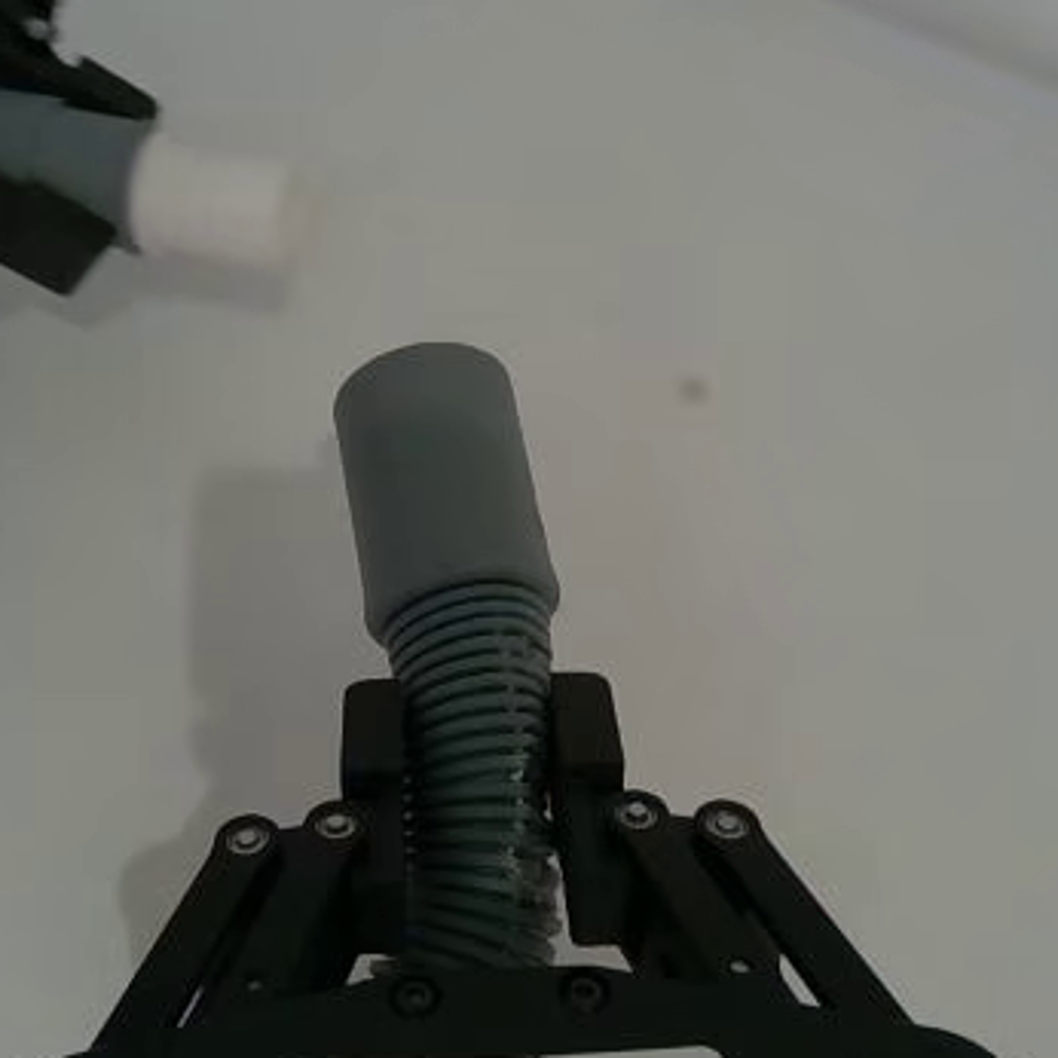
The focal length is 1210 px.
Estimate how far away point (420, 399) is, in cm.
17.7
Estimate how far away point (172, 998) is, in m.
0.127
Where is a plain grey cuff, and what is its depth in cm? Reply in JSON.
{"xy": [438, 484], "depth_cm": 17.3}
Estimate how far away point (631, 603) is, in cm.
23.0
